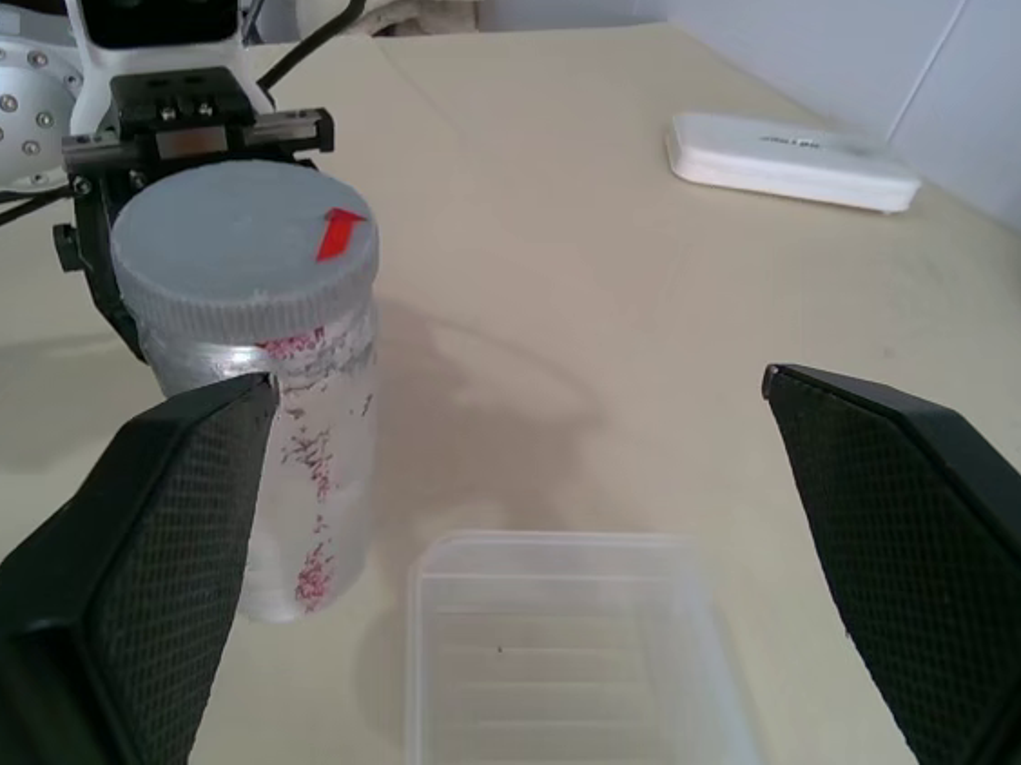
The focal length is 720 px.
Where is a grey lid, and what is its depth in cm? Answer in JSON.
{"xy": [216, 247], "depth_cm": 13.6}
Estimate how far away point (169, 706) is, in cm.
6.6
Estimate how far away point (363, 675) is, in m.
0.26
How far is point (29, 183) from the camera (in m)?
0.27
